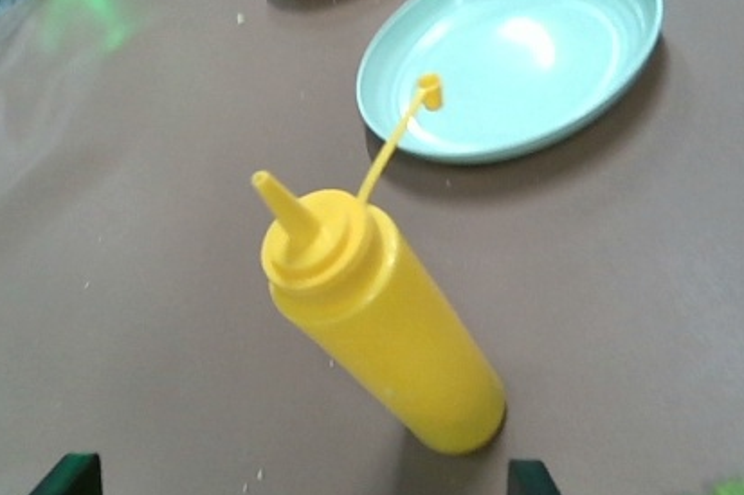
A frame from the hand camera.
(1) Hey, the gripper's getting a bit close to the mint green plate at (535,33) — which way should it scoot sideways to back off?
A) right B) left
Solution: B)
(2) Which vertical direction in the frame gets the yellow squeeze bottle over to the mint green plate at (535,33)?
A) up B) down
Solution: A)
(3) Against the mint green plate at (535,33) as a reference, what is the depth of the yellow squeeze bottle relative to the camera? Pick farther or closer.
A) closer B) farther
Solution: A)
(4) From the camera's view, compared with the mint green plate at (535,33), is the yellow squeeze bottle right or left?
A) right B) left
Solution: B)
